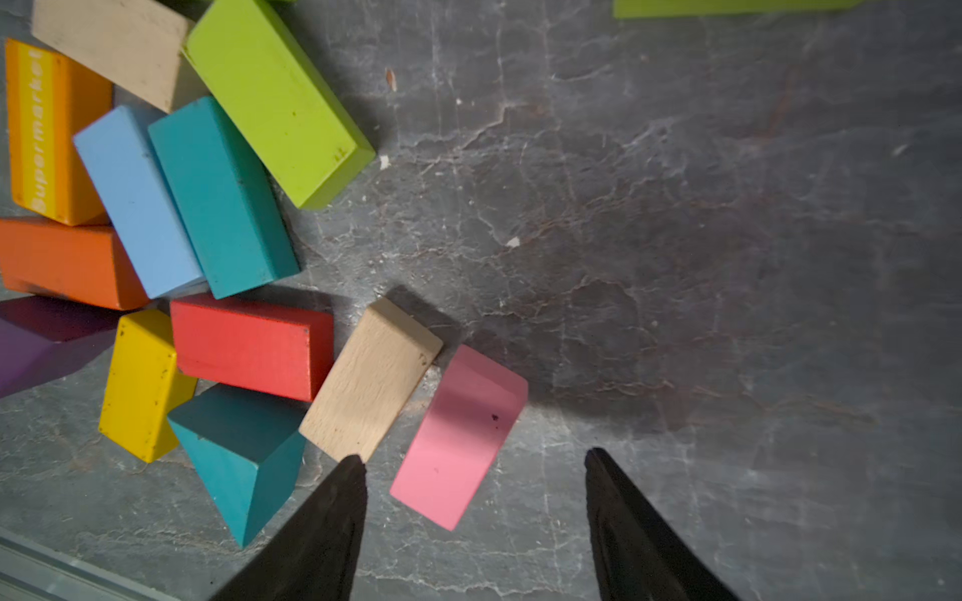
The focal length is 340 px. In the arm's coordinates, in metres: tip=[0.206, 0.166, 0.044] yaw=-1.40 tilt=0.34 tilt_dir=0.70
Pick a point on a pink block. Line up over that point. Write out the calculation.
Pink block: at (479, 401)
Where the gripper would land: (485, 438)
Gap right in the picture: about -0.003 m
Gap up in the picture: about 0.013 m
Picture right, in the arm's axes = (cos(yaw), sin(yaw)) = (cos(-1.40), sin(-1.40)) = (0.170, -0.985)
Picture up, in the arm's axes = (-sin(yaw), cos(yaw)) = (0.985, 0.170)
Move = gap right * picture right + gap up * picture up = -0.003 * (0.170, -0.985) + 0.013 * (0.985, 0.170) = (0.012, 0.005) m
Goal = tip + move = (0.206, 0.166) + (0.012, 0.005) = (0.218, 0.171) m
Distance to move = sqrt(0.012^2 + 0.005^2) = 0.013 m
Lined up already (within 0.02 m)? 0.013 < 0.02, so yes
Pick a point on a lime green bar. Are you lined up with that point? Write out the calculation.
Lime green bar: at (248, 59)
Where the gripper would land: (485, 438)
Gap right in the picture: about -0.075 m
Gap up in the picture: about 0.116 m
Picture right, in the arm's axes = (cos(yaw), sin(yaw)) = (cos(-1.40), sin(-1.40)) = (0.170, -0.985)
Picture up, in the arm's axes = (-sin(yaw), cos(yaw)) = (0.985, 0.170)
Move = gap right * picture right + gap up * picture up = -0.075 * (0.170, -0.985) + 0.116 * (0.985, 0.170) = (0.102, 0.094) m
Goal = tip + move = (0.206, 0.166) + (0.102, 0.094) = (0.308, 0.260) m
Distance to move = sqrt(0.102^2 + 0.094^2) = 0.139 m
Lined up (within 0.02 m)? 0.139 >= 0.02, so no
